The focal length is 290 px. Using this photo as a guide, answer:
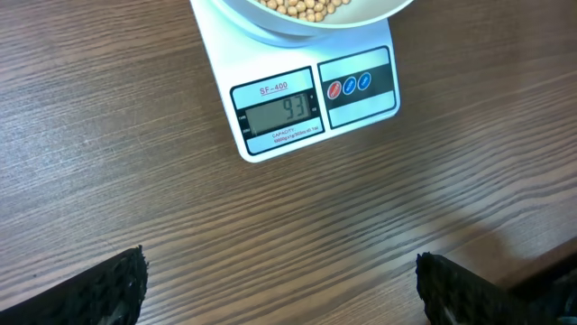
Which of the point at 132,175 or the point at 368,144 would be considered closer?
the point at 132,175

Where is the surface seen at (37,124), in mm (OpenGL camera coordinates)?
(-179, 28, -206)

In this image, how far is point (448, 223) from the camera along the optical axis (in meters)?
0.314

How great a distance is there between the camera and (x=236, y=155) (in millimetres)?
246

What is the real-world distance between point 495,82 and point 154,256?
37.5 centimetres

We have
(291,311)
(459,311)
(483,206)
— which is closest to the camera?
(459,311)

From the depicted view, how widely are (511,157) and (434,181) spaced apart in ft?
0.353

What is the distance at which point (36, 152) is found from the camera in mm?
208

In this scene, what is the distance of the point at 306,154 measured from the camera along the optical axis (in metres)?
0.262

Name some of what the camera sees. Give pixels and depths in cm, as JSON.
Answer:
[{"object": "round buttons", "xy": [349, 86], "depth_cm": 24.5}]

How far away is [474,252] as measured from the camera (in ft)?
1.080

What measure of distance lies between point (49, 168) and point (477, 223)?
407mm

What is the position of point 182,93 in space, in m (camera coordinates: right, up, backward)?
(-0.084, 0.055, -0.229)

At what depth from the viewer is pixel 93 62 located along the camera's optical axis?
0.211 m

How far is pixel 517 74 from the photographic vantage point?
0.316m

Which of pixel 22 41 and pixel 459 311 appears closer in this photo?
pixel 459 311

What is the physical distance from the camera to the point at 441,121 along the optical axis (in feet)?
0.974

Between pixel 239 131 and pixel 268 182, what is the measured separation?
5.5 cm
